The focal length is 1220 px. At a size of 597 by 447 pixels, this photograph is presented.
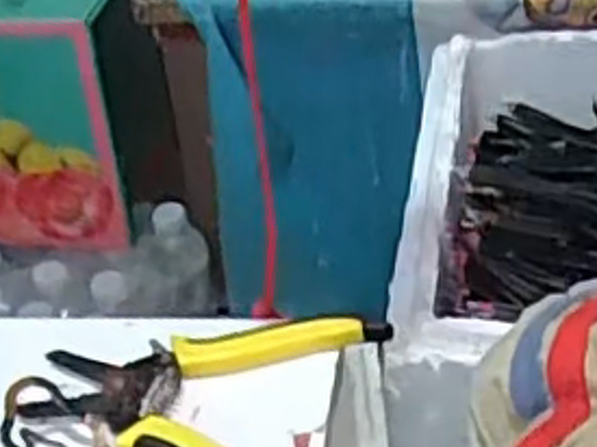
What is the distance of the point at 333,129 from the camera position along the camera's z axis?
0.912 metres

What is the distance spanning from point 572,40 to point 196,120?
400mm

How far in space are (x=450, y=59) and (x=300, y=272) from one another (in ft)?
0.730

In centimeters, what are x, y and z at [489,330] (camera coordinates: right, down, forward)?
(9.3, 5.2, 60.0)

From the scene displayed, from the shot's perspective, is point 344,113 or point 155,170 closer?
point 344,113

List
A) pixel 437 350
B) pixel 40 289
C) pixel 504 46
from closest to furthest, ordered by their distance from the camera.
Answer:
1. pixel 437 350
2. pixel 504 46
3. pixel 40 289

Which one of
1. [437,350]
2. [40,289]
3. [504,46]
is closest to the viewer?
[437,350]

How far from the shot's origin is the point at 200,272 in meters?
1.182

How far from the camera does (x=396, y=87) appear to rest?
892mm

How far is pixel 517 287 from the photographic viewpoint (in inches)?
25.55

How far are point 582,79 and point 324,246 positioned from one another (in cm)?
23.9

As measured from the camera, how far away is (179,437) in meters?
0.526

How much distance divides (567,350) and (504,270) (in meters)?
0.382

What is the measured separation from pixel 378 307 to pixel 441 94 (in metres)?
0.239

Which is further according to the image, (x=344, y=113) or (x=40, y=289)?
(x=40, y=289)

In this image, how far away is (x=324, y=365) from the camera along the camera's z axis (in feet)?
1.855

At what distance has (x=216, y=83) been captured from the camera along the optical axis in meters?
0.880

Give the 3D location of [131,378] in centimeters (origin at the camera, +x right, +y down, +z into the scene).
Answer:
(-7.7, 7.1, 56.3)

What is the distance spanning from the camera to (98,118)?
3.509ft

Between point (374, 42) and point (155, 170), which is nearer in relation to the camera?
point (374, 42)

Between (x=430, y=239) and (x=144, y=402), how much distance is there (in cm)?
18.9

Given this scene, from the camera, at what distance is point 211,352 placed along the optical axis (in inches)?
22.49

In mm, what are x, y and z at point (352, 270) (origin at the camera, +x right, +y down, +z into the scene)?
(43, 37, 971)
